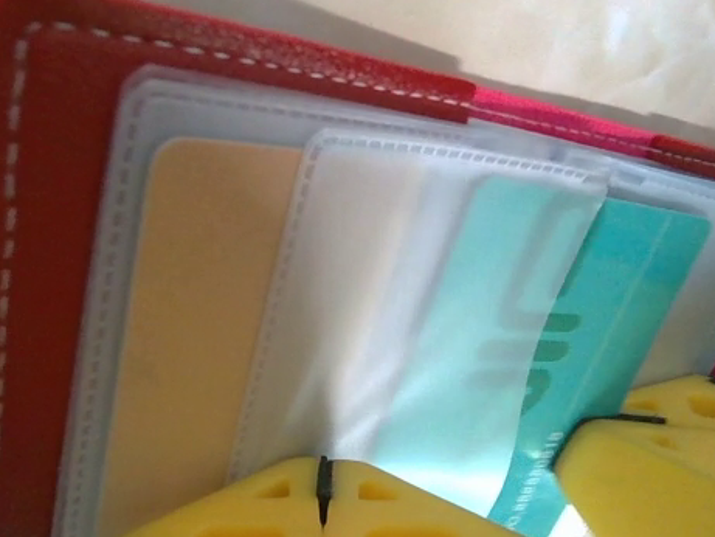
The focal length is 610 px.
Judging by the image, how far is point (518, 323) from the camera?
102 mm

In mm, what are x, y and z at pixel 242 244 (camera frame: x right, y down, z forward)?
(-13, -3, 70)

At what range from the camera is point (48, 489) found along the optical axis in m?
0.072

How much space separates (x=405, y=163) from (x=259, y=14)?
2.5cm

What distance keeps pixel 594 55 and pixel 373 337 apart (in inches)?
2.12

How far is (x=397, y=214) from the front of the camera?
0.080m

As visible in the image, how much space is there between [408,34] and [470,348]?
0.050 meters

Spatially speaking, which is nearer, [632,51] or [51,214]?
[51,214]

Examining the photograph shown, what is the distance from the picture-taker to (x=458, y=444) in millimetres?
111

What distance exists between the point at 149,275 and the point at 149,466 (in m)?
0.028

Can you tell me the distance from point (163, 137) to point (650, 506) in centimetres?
10.3

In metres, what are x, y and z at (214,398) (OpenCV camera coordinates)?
(-0.019, 0.017, 0.078)

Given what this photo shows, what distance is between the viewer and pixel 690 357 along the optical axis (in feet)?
0.458

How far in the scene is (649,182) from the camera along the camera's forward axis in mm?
105

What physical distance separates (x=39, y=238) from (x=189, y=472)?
0.129 ft

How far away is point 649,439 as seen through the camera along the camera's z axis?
0.116 meters

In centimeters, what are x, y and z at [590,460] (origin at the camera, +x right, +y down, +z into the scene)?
(4.5, 3.7, 12.0)

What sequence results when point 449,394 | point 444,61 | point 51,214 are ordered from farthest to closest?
point 449,394 → point 444,61 → point 51,214

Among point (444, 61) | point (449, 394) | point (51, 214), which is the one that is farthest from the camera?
point (449, 394)

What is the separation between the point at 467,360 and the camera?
101 mm

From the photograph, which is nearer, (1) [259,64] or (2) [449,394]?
(1) [259,64]

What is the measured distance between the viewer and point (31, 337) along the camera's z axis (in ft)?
0.205

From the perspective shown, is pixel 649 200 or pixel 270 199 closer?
pixel 270 199
